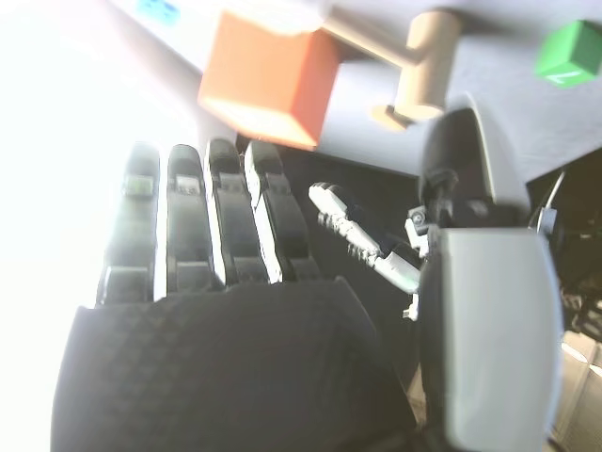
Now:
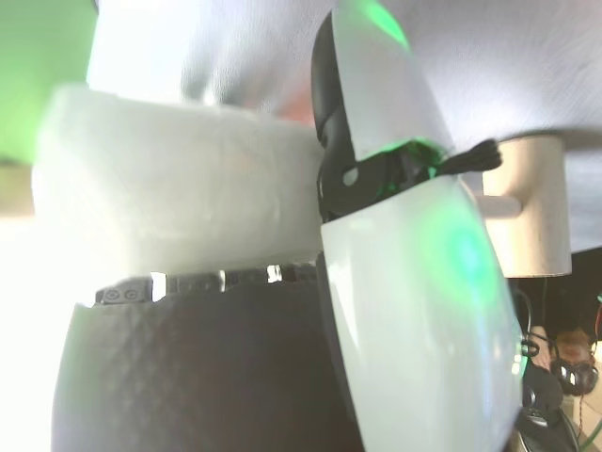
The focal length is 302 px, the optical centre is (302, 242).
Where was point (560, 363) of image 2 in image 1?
hidden
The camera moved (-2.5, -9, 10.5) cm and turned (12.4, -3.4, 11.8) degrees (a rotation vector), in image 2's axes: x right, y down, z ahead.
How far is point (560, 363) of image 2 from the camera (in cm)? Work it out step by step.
In image 1: hidden, so can't triangulate
Depth ≈ 93.5 cm
